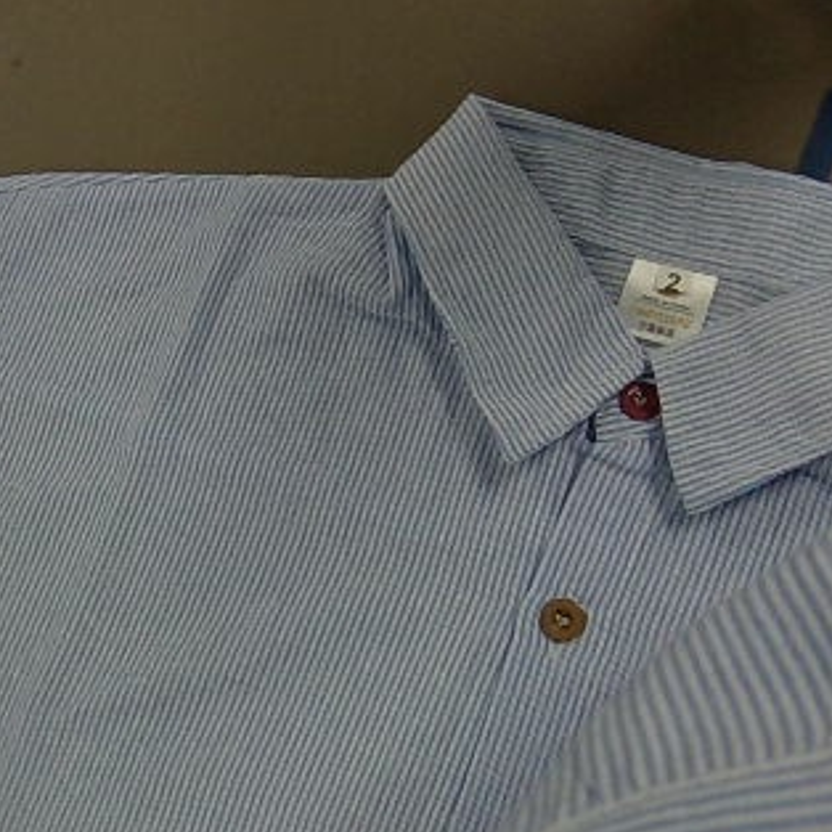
**How far should the jaws open to grab the collar label?**
About 2.6 centimetres

